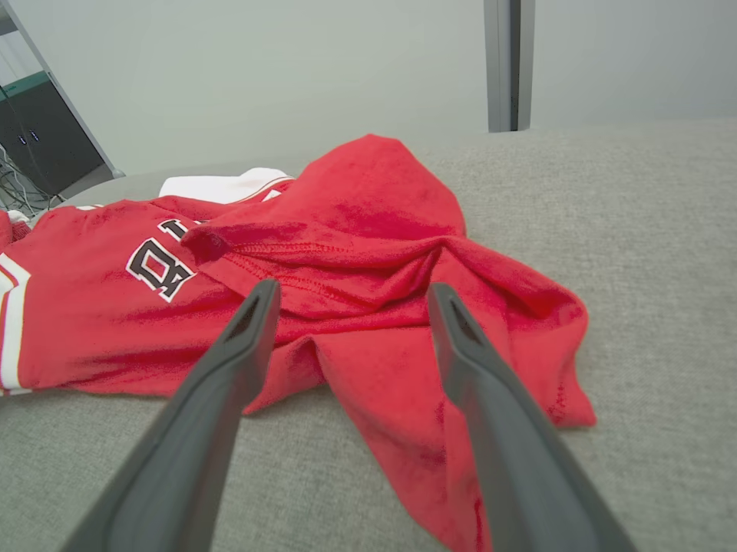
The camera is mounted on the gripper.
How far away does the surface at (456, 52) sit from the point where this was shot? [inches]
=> Around 22.1in.
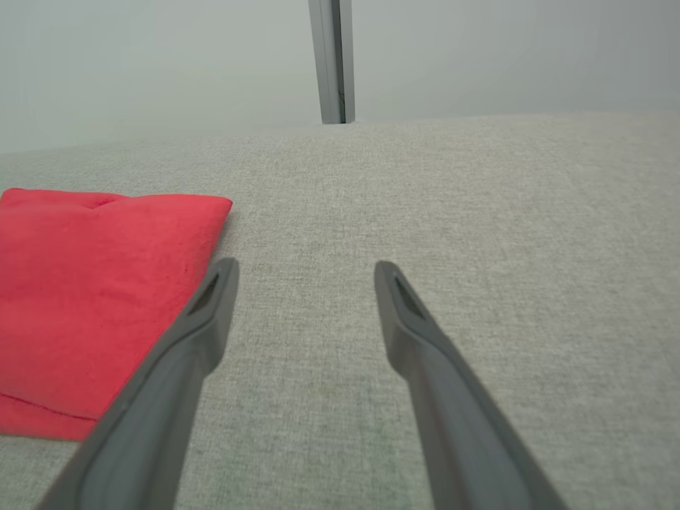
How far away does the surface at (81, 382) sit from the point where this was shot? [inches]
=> Around 5.3in.
